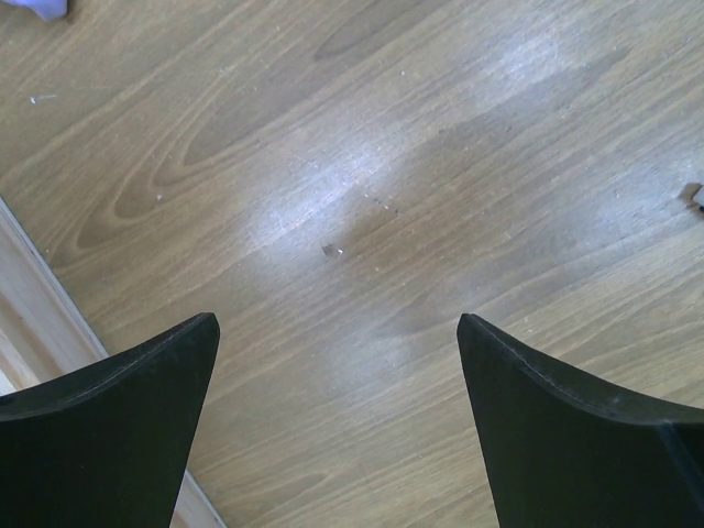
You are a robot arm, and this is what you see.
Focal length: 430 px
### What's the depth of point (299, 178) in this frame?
about 9.5 inches

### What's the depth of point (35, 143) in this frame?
about 10.2 inches

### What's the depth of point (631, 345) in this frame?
about 9.3 inches

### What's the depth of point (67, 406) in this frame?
about 2.9 inches

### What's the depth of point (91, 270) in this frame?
about 10.8 inches

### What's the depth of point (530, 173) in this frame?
about 8.8 inches

